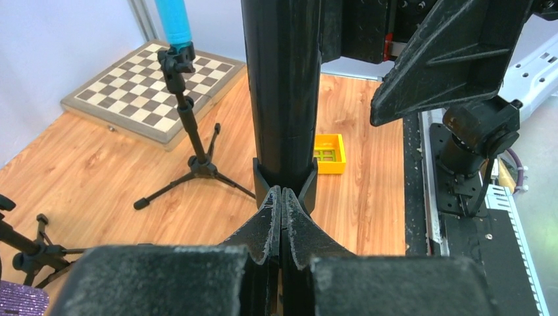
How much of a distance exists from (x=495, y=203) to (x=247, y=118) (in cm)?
46.2

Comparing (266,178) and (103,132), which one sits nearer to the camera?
(266,178)

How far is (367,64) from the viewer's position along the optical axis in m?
0.714

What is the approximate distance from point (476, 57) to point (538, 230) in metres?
0.427

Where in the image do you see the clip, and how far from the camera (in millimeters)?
(309, 187), 167 millimeters

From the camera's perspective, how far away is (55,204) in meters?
0.461

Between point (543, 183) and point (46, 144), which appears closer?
point (543, 183)

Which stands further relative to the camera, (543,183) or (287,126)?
(543,183)

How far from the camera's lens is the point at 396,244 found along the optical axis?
0.411 meters

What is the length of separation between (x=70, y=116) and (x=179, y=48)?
1.335 feet

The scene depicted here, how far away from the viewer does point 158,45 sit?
0.731 meters

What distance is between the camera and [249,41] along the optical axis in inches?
4.76

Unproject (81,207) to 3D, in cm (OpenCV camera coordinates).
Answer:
(-33.0, 7.5, 45.8)

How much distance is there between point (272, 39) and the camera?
0.115 m

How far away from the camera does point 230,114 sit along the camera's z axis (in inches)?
23.40

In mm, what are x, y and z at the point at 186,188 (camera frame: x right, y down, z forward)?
(-164, 47, 479)

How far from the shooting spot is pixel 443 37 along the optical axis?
5.13 inches

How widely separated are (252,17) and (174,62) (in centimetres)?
24.4
